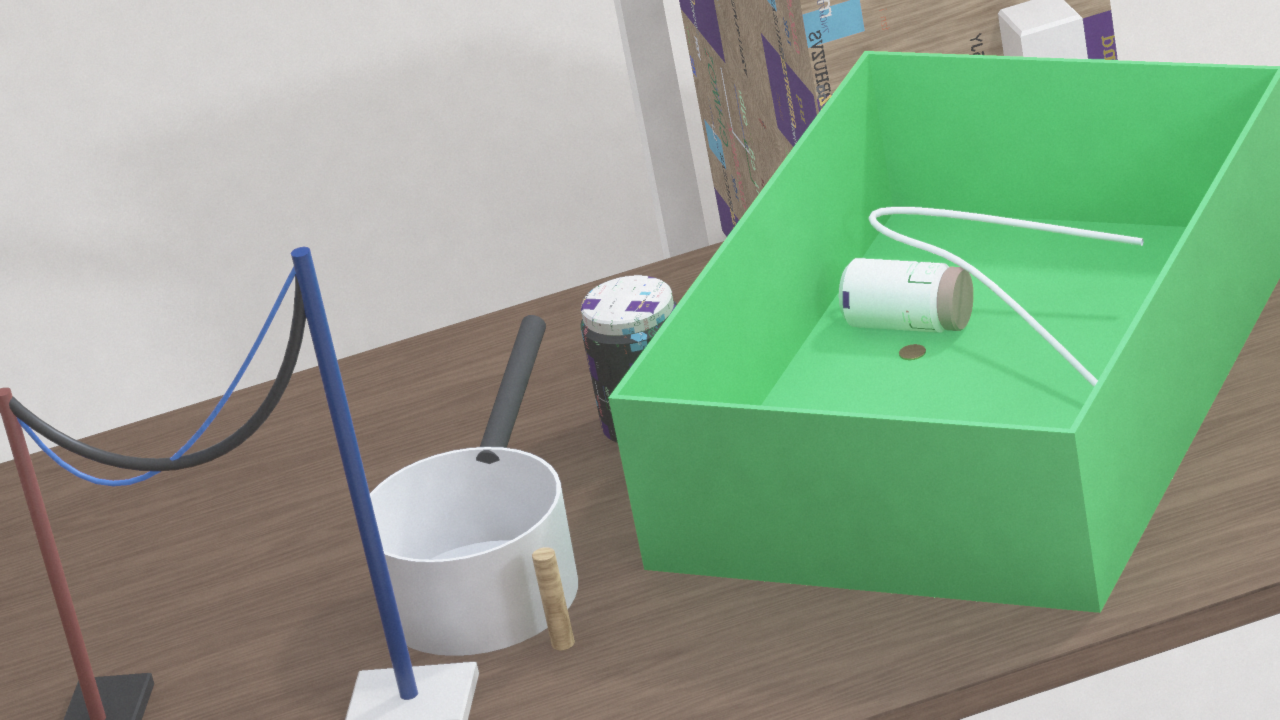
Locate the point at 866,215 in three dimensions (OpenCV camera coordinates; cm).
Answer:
(20.9, -13.4, 393.4)

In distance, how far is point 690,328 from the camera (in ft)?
11.779

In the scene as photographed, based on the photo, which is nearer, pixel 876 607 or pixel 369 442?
pixel 876 607

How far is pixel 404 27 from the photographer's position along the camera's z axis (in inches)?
245.10

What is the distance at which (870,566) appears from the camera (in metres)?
3.451

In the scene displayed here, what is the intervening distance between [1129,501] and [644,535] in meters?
0.404

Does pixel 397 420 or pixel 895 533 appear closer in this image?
pixel 895 533

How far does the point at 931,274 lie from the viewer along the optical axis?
3761 mm

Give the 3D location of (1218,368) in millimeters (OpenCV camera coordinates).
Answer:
(493, 7, 3628)

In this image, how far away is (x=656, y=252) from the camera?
18.088ft

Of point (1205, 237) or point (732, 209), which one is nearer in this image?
point (1205, 237)

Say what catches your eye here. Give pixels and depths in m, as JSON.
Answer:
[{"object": "jar", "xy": [905, 295], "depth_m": 3.763}, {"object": "pot", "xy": [472, 522], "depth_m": 3.613}]

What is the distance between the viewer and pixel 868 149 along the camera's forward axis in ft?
12.888

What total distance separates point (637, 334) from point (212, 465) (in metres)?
0.430

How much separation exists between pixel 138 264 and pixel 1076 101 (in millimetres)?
2168

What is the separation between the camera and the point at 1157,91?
3.811 metres

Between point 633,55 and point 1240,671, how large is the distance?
3.781ft

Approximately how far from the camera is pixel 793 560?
3480 millimetres
